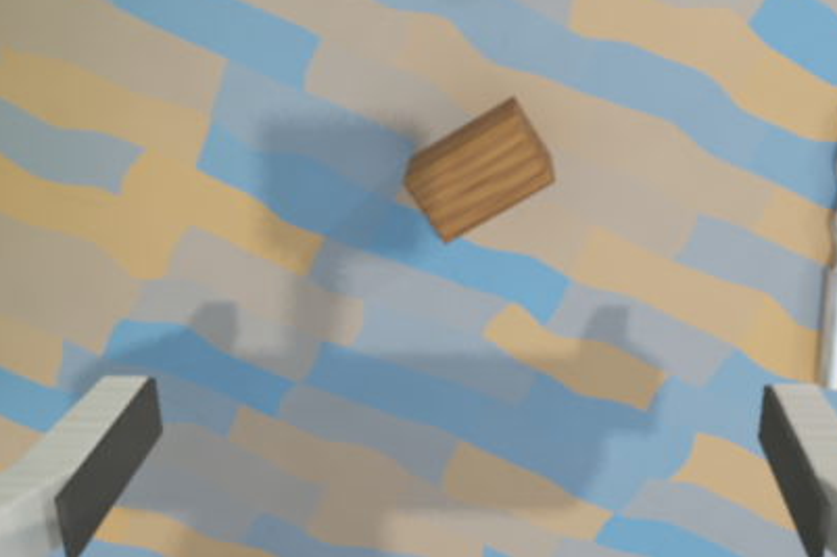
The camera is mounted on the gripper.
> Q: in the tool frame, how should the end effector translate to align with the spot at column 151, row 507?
10.9 cm left and 10.3 cm down
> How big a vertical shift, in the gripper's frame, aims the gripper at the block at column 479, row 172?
1.6 cm up
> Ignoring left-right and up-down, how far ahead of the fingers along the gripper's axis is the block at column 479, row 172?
8.1 cm
